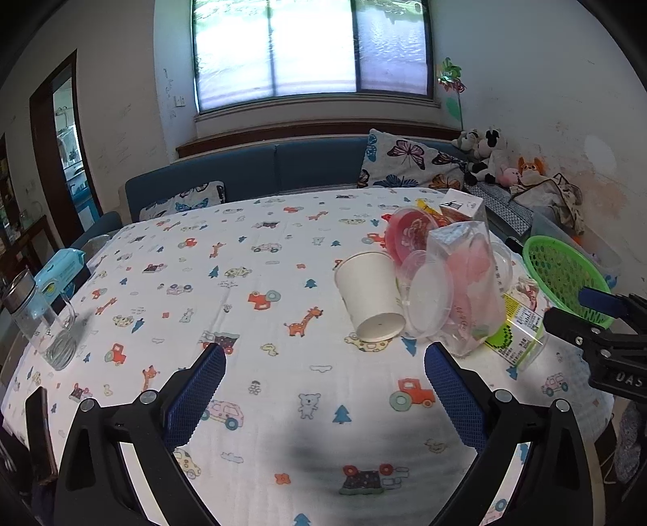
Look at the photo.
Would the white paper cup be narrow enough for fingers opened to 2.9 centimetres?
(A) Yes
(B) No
B
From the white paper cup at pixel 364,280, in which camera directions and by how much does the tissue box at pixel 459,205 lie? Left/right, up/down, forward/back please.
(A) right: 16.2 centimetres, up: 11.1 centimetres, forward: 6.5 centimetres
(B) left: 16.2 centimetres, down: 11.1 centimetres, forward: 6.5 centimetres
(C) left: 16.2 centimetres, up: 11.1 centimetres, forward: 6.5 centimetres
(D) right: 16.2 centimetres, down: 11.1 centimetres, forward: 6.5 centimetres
A
